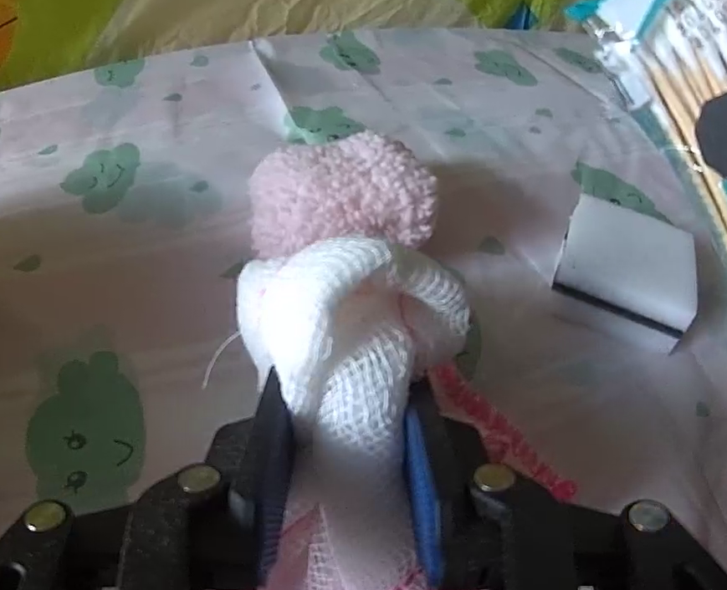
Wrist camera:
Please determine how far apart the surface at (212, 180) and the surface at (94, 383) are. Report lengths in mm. 122 mm.
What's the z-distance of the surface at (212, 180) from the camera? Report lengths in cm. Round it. 24 cm.
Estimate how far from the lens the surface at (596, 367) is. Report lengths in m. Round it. 0.17 m.
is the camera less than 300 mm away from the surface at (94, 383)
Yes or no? Yes.
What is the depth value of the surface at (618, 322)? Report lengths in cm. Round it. 18 cm.
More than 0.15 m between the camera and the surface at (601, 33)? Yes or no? No.
